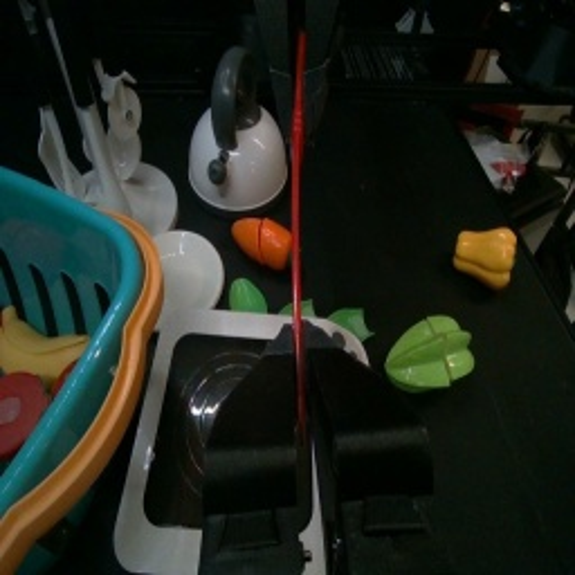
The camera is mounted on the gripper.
What depth does the camera see the surface at (254,497) at?
Answer: roughly 7.4 cm
